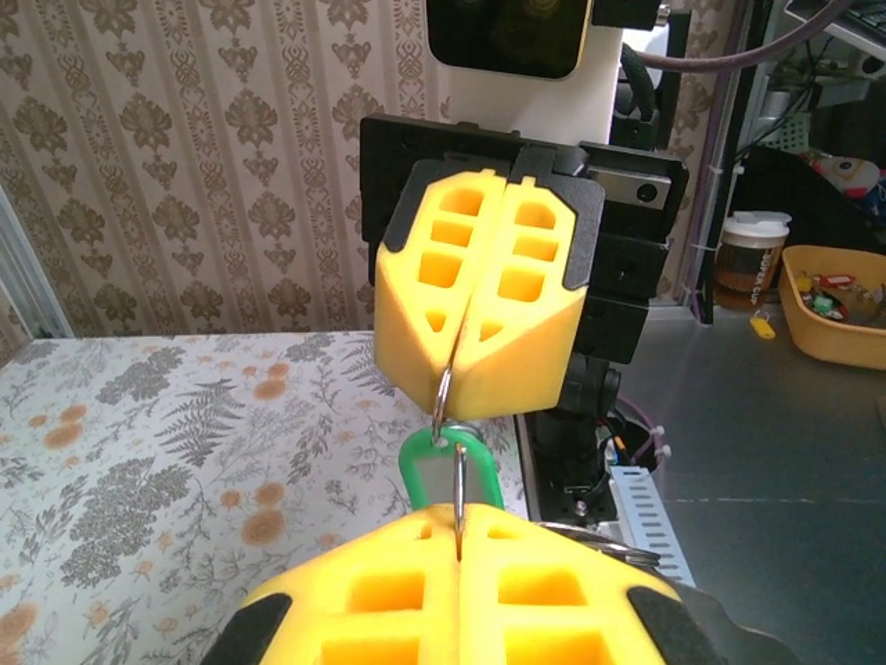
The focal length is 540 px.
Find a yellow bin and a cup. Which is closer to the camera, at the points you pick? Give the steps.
Yellow bin: pixel (828, 340), depth: about 67.2 cm
Cup: pixel (752, 241), depth: about 75.6 cm
Compare the depths: 67.2 < 75.6
Closer to the camera: yellow bin
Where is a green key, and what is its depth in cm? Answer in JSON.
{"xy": [425, 463], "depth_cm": 11.9}
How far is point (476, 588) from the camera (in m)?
0.06
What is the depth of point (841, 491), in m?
0.53
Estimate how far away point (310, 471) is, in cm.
57.5
